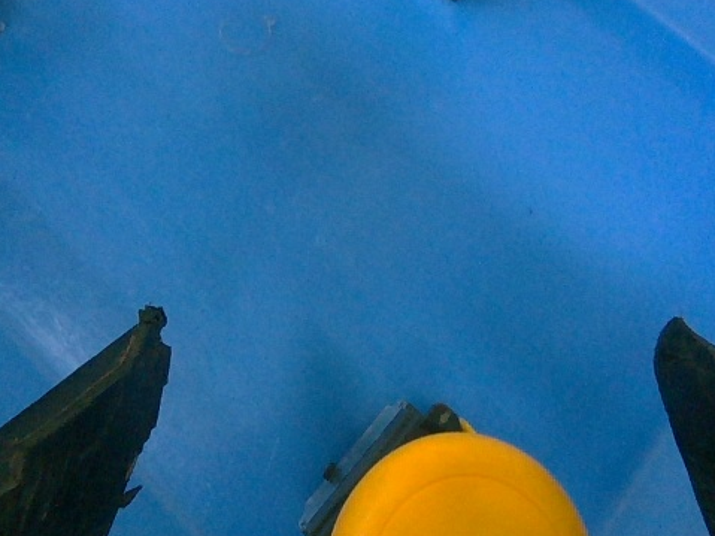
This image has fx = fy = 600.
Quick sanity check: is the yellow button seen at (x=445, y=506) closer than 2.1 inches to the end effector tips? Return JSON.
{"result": true}
